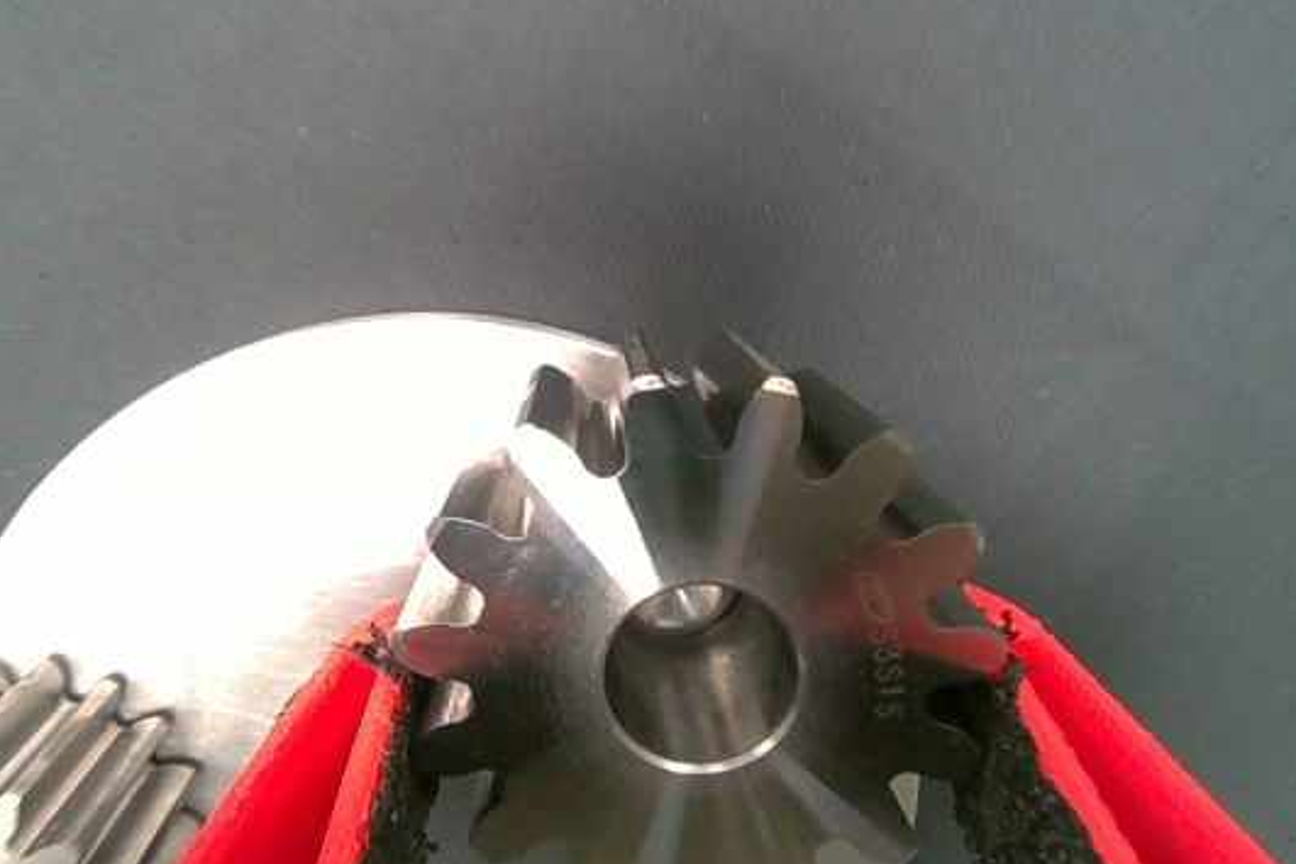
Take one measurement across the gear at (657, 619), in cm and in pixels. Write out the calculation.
Real span ≈ 4.4 cm
Edges: (459, 479), (889, 784)
Span in pixels = √((889 - 459)² + (784 - 479)²) = 527 px
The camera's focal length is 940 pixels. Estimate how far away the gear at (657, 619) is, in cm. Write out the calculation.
Depth = focal length × real span / span in pixels = 940 × 4.4 / 527 = 7.8 cm
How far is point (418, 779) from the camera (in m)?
0.078
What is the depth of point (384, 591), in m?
0.123
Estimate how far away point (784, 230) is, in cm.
12.3
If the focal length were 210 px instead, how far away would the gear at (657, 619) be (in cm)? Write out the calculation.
Depth = focal length × real span / span in pixels = 210 × 4.4 / 527 = 1.8 cm
